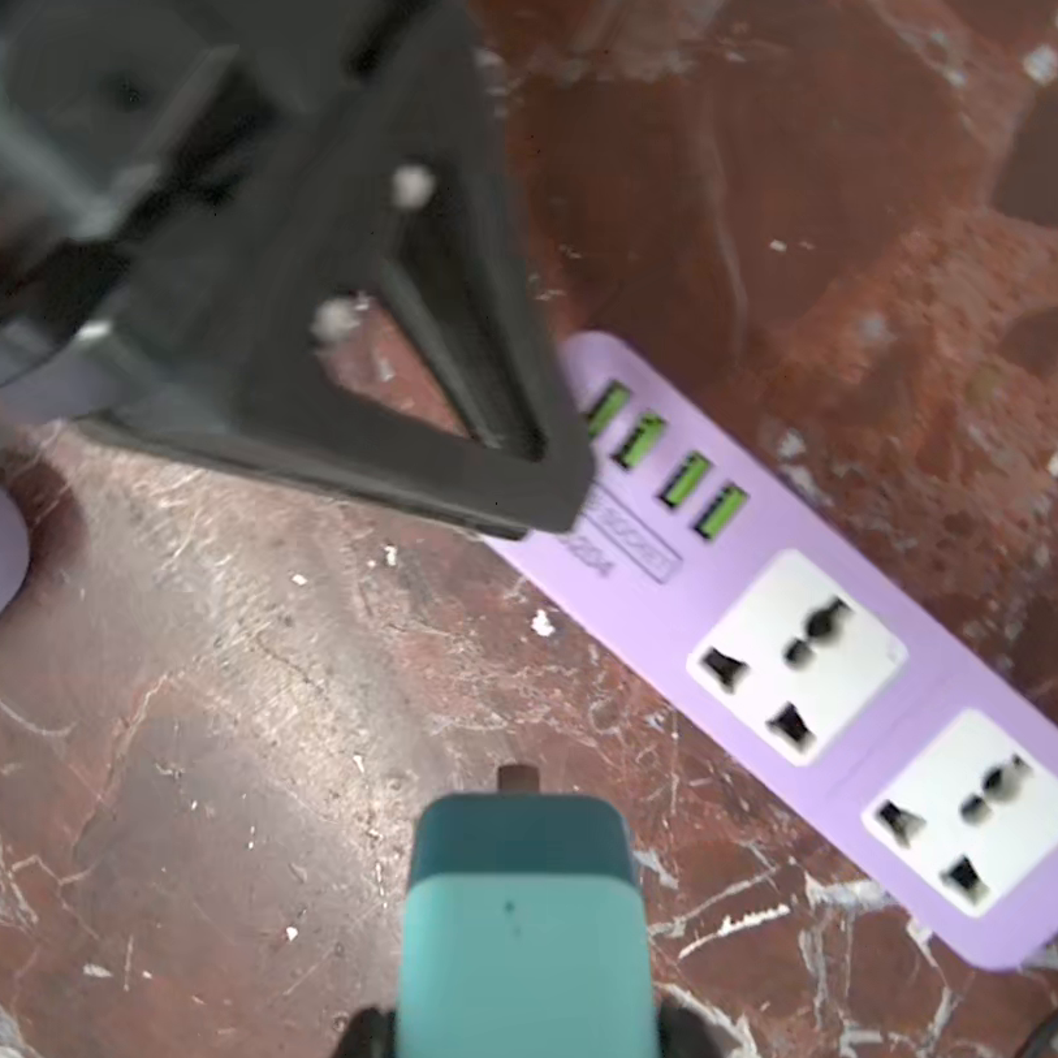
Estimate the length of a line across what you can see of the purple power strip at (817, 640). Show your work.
True size ≈ 4.8 cm
Edge pixels: (724, 747), (877, 572)
Size in the image = √((877 − 724)² + (747 − 572)²) = 232 px
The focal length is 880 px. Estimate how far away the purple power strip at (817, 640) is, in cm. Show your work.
Distance from the camera = focal length × true size / size in the image = 880 × 4.8 / 232 = 18.2 cm
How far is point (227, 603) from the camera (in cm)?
23.5
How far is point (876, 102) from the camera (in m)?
0.19
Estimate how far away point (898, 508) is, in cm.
20.7
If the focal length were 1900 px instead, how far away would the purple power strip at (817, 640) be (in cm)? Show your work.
Distance from the camera = focal length × true size / size in the image = 1900 × 4.8 / 232 = 39.3 cm
